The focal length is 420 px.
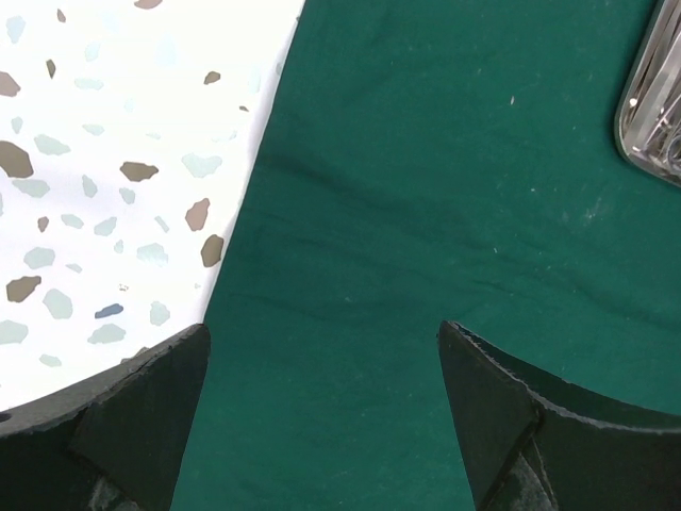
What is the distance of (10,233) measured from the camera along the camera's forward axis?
225 millimetres

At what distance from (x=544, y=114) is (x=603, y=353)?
7.69 inches

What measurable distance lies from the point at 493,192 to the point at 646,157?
0.406 ft

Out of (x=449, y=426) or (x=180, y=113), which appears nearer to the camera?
(x=180, y=113)

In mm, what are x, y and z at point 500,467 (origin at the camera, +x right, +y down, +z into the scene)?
(35, 47, 93)

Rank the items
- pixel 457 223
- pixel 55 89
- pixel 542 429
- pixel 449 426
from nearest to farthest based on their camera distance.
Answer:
pixel 542 429 < pixel 55 89 < pixel 457 223 < pixel 449 426

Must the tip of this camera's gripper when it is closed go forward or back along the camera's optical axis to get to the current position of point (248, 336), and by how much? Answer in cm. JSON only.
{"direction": "forward", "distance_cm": 11.6}

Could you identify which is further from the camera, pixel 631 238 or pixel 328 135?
pixel 631 238

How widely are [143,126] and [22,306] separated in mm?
123

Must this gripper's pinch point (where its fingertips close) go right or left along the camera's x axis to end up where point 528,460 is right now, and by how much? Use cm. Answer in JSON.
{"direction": "right", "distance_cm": 4.3}

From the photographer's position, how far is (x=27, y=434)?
61 millimetres

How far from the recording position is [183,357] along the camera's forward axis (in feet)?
0.40

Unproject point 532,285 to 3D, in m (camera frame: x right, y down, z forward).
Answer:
(0.136, 0.020, 0.303)

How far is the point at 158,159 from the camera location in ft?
0.77

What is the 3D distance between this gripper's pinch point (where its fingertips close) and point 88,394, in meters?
0.08

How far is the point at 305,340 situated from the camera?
0.896 feet

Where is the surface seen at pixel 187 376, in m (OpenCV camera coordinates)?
(-0.048, 0.035, 0.125)

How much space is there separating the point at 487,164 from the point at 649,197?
5.57 inches

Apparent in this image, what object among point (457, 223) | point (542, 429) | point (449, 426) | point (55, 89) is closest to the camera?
point (542, 429)

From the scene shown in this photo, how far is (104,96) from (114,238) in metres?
0.08

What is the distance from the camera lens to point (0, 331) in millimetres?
233

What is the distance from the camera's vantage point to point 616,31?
0.923 ft

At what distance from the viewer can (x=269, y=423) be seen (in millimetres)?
279

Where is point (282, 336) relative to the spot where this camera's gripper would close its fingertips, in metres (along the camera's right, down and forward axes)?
(-0.034, 0.026, 0.121)

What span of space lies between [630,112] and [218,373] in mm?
334

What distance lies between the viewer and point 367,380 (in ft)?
0.95

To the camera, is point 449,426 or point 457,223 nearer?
point 457,223
